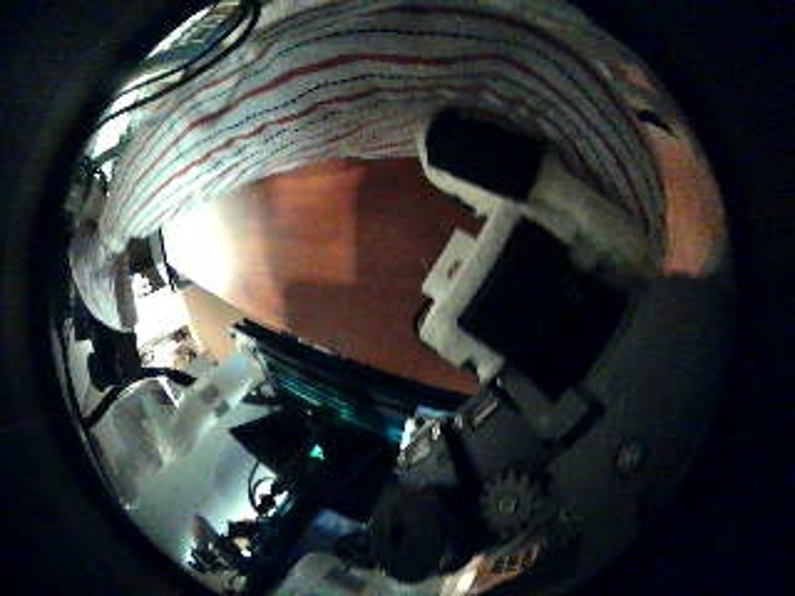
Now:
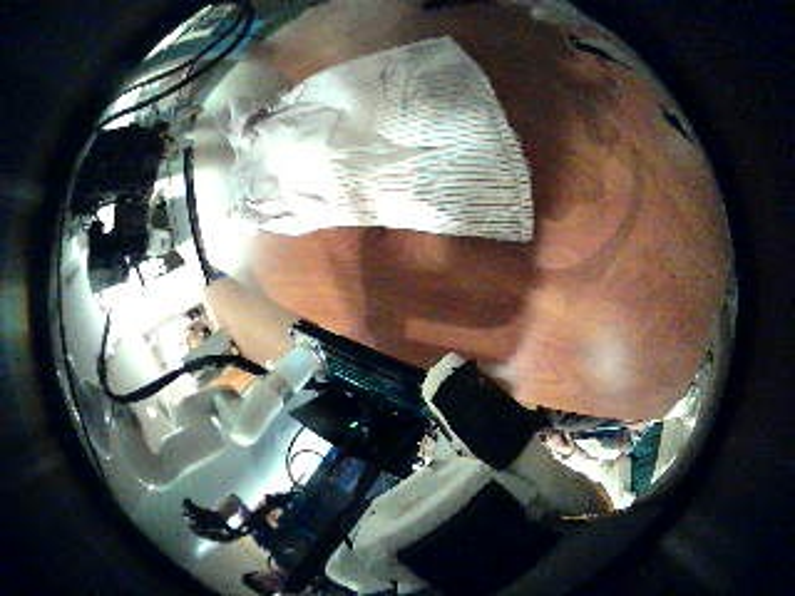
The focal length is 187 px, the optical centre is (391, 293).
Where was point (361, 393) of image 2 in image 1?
[312, 410]
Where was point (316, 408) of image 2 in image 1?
[260, 427]
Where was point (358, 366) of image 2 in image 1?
[300, 372]
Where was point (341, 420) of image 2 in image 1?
[288, 441]
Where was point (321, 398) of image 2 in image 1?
[274, 417]
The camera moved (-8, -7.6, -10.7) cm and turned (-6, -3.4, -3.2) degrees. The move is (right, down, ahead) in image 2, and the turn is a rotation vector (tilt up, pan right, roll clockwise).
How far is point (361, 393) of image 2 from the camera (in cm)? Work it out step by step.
In image 1: (312, 410)
Lens distortion: too large to triangulate
Depth ≈ 51.4 cm
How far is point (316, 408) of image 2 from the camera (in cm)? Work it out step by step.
In image 1: (260, 427)
Lens distortion: too large to triangulate
Depth ≈ 50.2 cm
